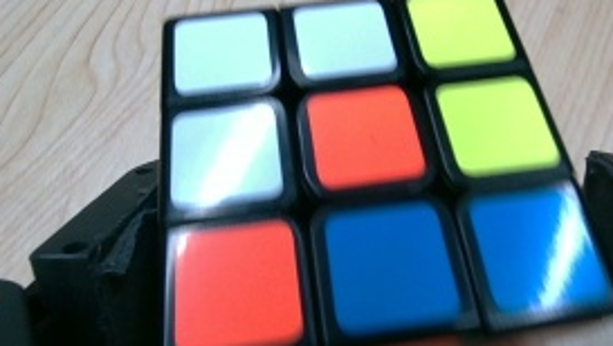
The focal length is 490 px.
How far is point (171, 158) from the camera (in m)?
0.072
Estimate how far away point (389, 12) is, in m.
0.085
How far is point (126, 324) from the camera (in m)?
0.066
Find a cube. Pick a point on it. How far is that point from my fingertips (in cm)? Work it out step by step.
Where the fingertips would meet: pixel (400, 202), depth ≈ 11.2 cm
Cube: pixel (364, 169), depth ≈ 7.1 cm
Ahead = object depth - fingertip depth = 7.1 - 11.2 = -4.1 cm
Right of the fingertips ≈ -0.9 cm
Down from the fingertips ≈ -0.5 cm
Distance = √(ahead² + right² + down²) = √((-4.1)² + (-0.9)² + (-0.5)²) = 4.2 cm
